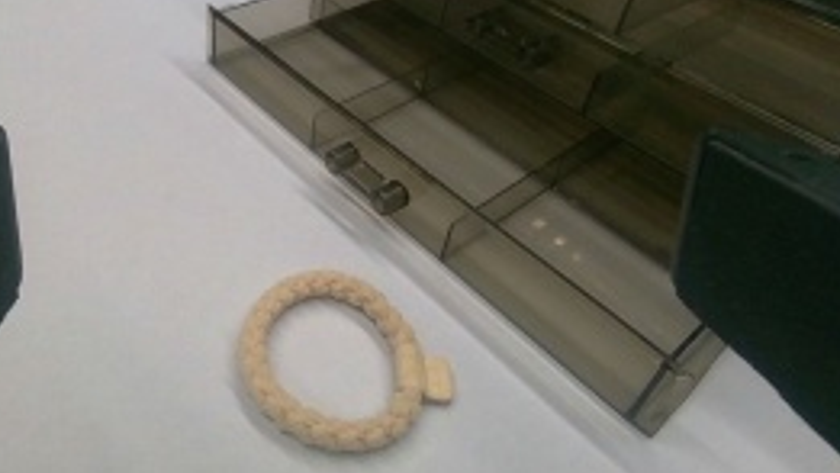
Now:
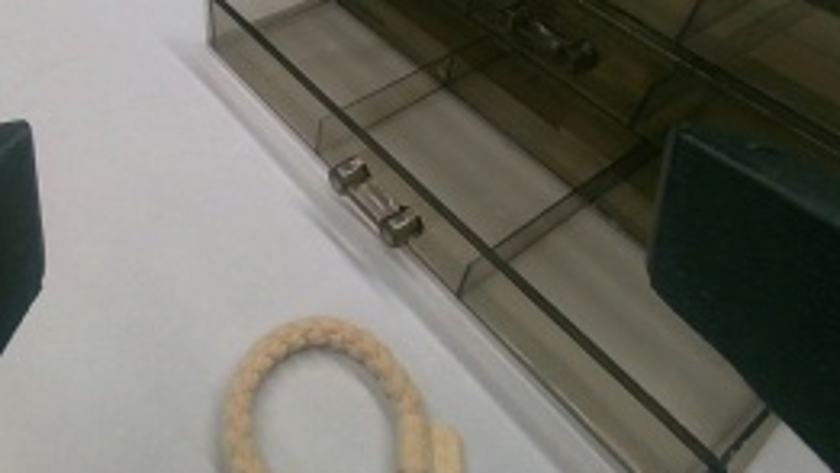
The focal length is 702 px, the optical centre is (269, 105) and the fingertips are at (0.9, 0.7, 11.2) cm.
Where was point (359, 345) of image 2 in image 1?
[359, 292]
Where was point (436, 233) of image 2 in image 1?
[420, 204]
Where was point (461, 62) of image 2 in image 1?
[435, 76]
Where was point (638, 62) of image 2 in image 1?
[587, 55]
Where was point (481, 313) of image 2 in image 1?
[462, 272]
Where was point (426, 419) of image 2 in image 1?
[419, 351]
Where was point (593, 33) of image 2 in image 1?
[547, 36]
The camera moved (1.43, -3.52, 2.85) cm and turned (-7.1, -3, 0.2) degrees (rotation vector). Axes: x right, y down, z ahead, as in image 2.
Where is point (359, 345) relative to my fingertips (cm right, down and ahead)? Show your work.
Same point in image 1: (359, 292)
Lens distortion: small
Corrected for the turn = (359, 292) rotated by (7.1, 3, -0.2) degrees = (394, 202)
Disparity in y = 202 − 345 = -143 px
Pixels from centre = 202 − 105 = 97 px
Depth = (focal length × move down − pixels from centre × move ahead) / disparity = (702 × (-3.52) − 97 × 2.85) / (-143) = (-2471.04 − 276.45) / (-143) = -2747.49 / (-143) = 19.2 cm
Right of the camera = (x − centre x) × depth / focal length = (359 − 269) × 19.2 / 702 = 2.5 cm
Down from the camera = (y − centre y) × depth / focal length = (345 − 105) × 19.2 / 702 = 6.6 cm
From the fingertips = (right, down, depth) − fingertips = (2.5, 6.6, 19.2) − (0.9, 0.7, 11.2) = (1.6, 5.9, 8.0) cm
Between the fingers? no
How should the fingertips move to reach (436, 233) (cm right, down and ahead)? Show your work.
Same point in image 1: (420, 204)
Lens distortion: small
Corrected for the turn = (420, 204) rotated by (7.1, 3, -0.2) degrees = (457, 116)
Disparity in y = 116 − 233 = -117 px
Pixels from centre = 116 − 105 = 11 px
Depth = (focal length × move down − pixels from centre × move ahead) / disparity = (702 × (-3.52) − 11 × 2.85) / (-117) = (-2471.04 − 31.35) / (-117) = -2502.39 / (-117) = 21.4 cm
Right of the camera = (x − centre x) × depth / focal length = (436 − 269) × 21.4 / 702 = 5.1 cm
Down from the camera = (y − centre y) × depth / focal length = (233 − 105) × 21.4 / 702 = 3.9 cm
From the fingertips = (right, down, depth) − fingertips = (5.1, 3.9, 21.4) − (0.9, 0.7, 11.2) = (4.2, 3.2, 10.2) cm
Between the fingers? no
